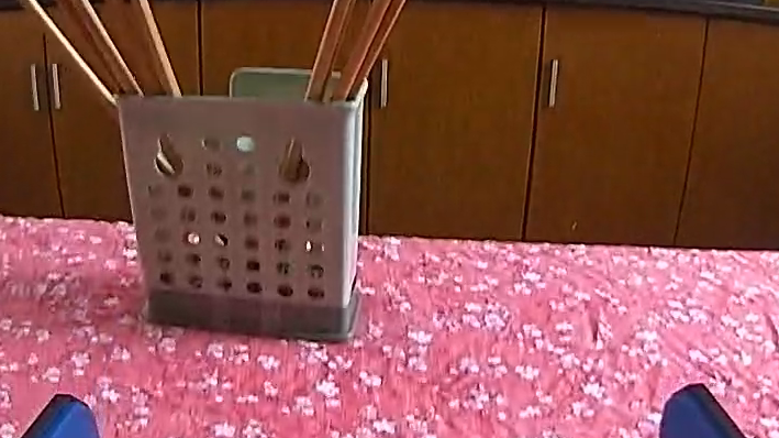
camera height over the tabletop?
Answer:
~22.5 cm
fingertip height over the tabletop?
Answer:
~14.4 cm
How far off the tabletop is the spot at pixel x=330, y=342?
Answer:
~0.0 cm
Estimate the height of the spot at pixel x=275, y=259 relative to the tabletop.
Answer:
~5.1 cm
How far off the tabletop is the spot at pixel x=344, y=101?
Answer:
~14.5 cm
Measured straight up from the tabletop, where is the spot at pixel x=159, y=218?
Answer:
~7.1 cm
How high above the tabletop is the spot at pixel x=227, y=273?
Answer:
~3.9 cm
